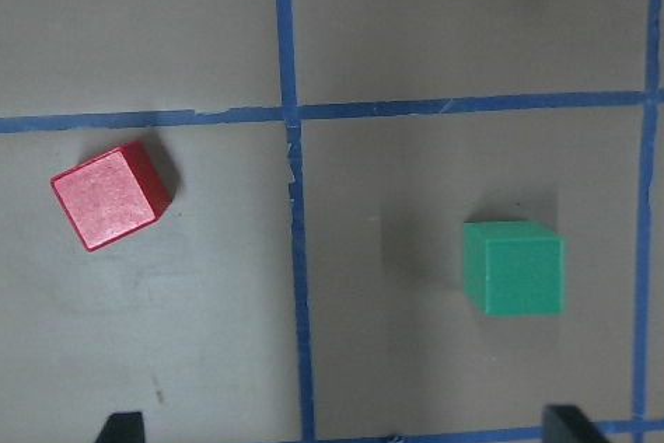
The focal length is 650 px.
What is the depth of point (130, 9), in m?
0.40
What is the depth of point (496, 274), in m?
0.39
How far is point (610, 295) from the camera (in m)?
0.44
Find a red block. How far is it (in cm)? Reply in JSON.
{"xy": [114, 194], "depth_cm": 36.8}
